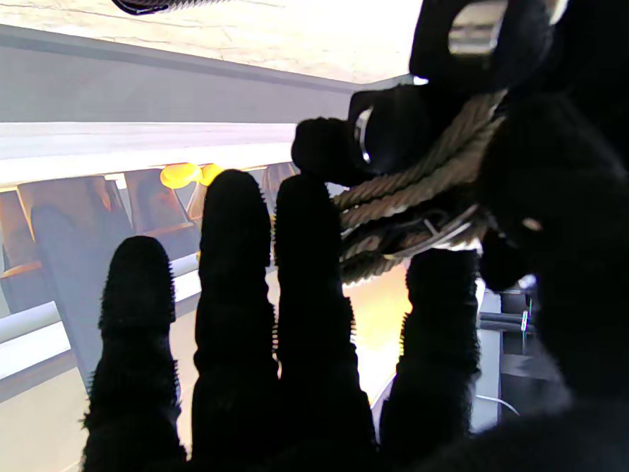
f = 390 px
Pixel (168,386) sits 101 millimeters from the camera.
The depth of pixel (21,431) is 295 millimeters.
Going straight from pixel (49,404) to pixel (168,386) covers 297 millimeters.
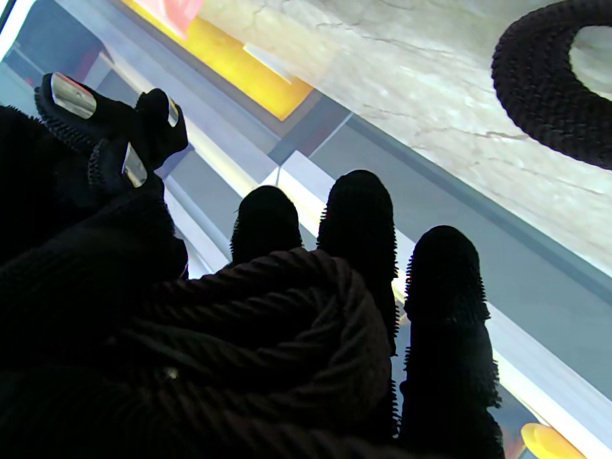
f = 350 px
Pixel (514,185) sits 324 millimeters from the camera.
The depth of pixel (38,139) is 129 millimeters.
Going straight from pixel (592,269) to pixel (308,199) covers 294 millimeters.
